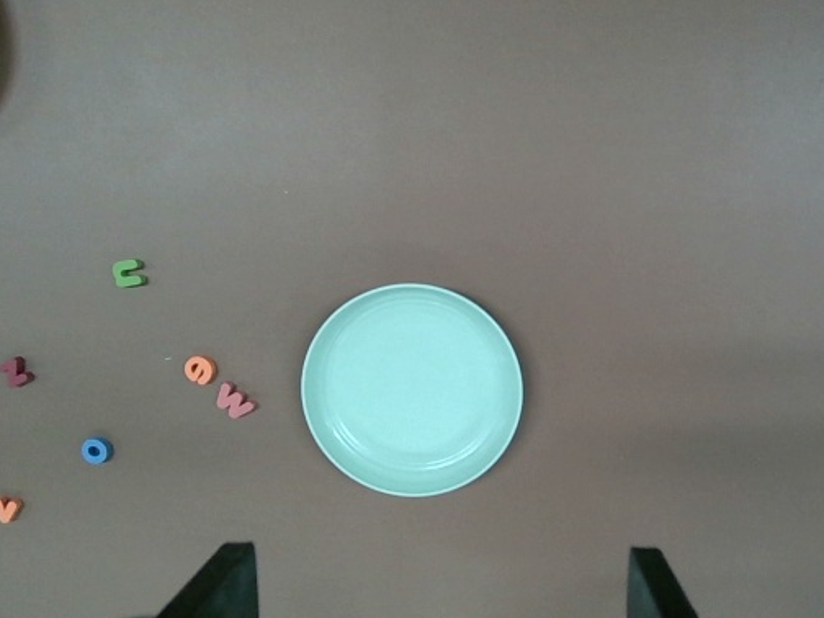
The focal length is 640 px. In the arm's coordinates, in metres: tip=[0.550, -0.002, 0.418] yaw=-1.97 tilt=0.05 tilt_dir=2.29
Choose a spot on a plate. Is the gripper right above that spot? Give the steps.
Plate: pixel (411, 381)
Where the gripper would land: (483, 323)
Error right in the image ≈ -0.069 m
Error up in the image ≈ -0.056 m
Image right, in the arm's axes = (cos(yaw), sin(yaw)) = (cos(-1.97), sin(-1.97)) = (-0.389, -0.921)
Image up, in the arm's axes = (-sin(yaw), cos(yaw)) = (0.921, -0.389)
Move = error right * image right + error up * image up = -0.069 * (-0.389, -0.921) + (-0.056) * (0.921, -0.389) = (-0.025, 0.085) m
Target = tip + move = (0.550, -0.002) + (-0.025, 0.085) = (0.525, 0.083) m
Distance to move = sqrt((-0.025)^2 + 0.085^2) = 0.089 m
Lined up (within 0.02 m)? 0.089 >= 0.02, so no
